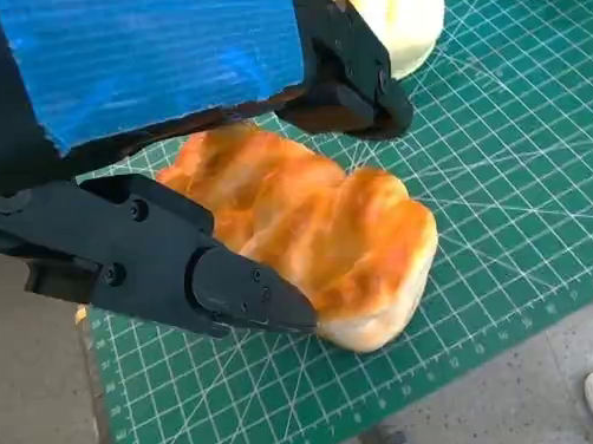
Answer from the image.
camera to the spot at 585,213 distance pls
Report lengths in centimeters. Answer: That's 17cm.
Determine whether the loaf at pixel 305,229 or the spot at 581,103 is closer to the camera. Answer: The loaf at pixel 305,229 is closer to the camera.
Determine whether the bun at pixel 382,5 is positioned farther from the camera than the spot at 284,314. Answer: yes
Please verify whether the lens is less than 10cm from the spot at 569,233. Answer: no
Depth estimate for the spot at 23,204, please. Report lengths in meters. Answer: The depth is 0.07m.
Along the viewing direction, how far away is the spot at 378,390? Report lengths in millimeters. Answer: The depth is 163mm.
